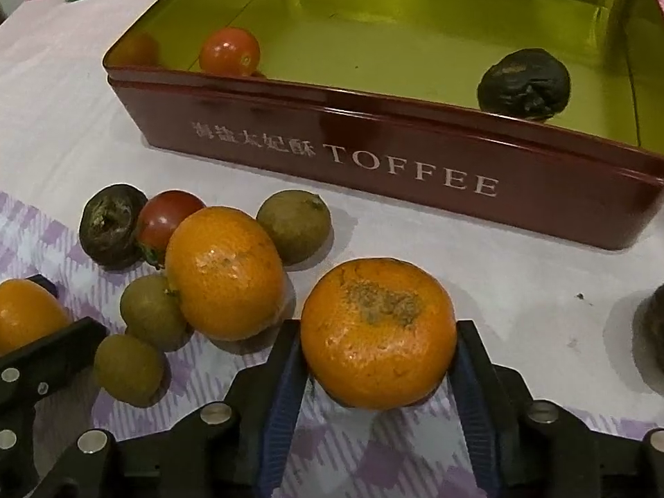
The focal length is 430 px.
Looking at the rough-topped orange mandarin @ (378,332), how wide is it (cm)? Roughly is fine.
approximately 4 cm

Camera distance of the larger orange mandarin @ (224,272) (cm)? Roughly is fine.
approximately 11 cm

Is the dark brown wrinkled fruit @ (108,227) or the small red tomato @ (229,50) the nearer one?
the dark brown wrinkled fruit

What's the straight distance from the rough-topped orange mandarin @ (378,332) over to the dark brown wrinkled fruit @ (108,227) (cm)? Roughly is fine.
approximately 12 cm

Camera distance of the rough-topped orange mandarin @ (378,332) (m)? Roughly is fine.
approximately 0.10 m

